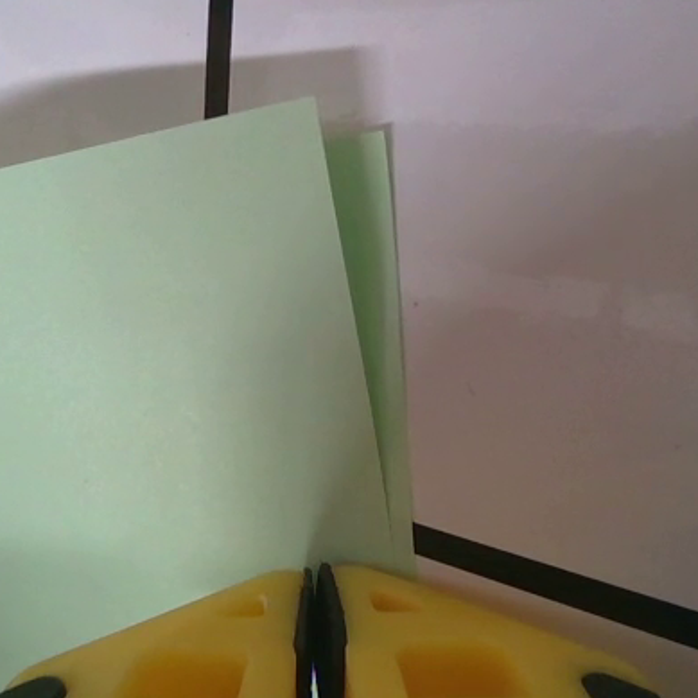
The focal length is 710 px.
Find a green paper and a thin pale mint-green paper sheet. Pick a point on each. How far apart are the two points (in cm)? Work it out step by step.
Green paper: at (356, 160), depth ≈ 8.2 cm
Thin pale mint-green paper sheet: at (113, 325), depth ≈ 9.8 cm
Offset across the image ≈ 3.7 cm
Depth offset = 9.8 − 8.2 = 1.6 cm
Distance = √(offset across the image² + depth offset²) = √(3.7² + 1.6²) = 4.0 cm
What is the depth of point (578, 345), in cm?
7.2
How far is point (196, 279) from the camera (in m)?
0.090
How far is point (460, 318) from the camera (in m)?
0.078
